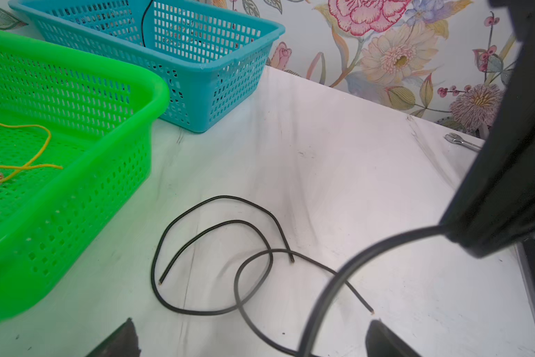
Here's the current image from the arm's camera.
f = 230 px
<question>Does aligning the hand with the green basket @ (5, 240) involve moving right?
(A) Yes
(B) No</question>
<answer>(B) No</answer>
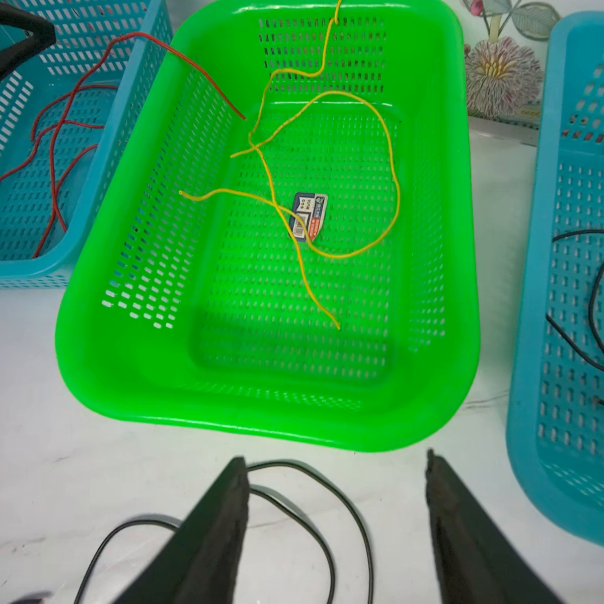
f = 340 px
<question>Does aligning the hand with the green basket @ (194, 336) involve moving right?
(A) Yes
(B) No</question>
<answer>(B) No</answer>
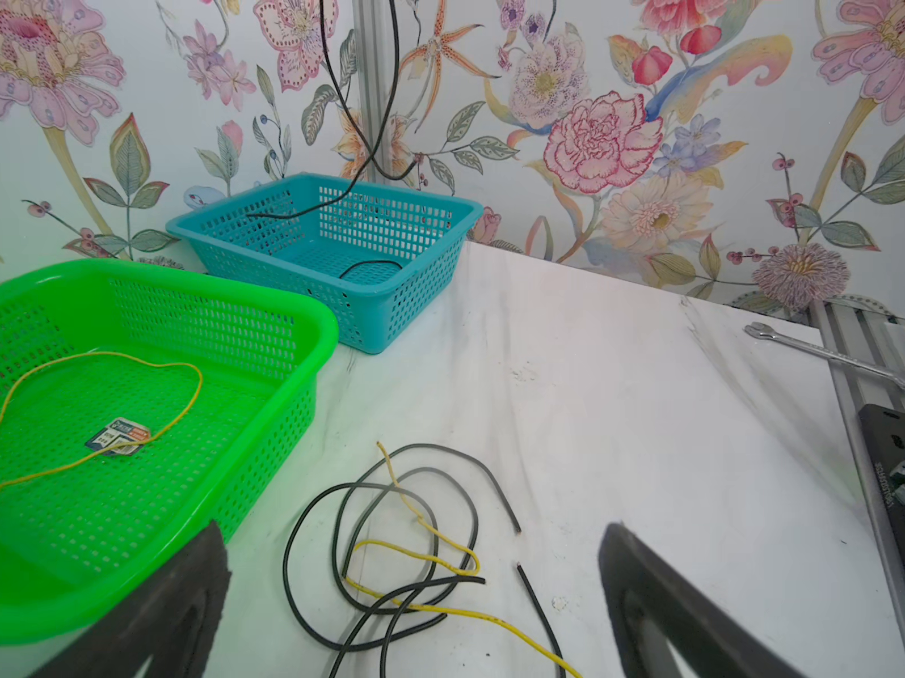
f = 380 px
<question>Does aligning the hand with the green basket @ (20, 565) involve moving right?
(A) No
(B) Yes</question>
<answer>(A) No</answer>
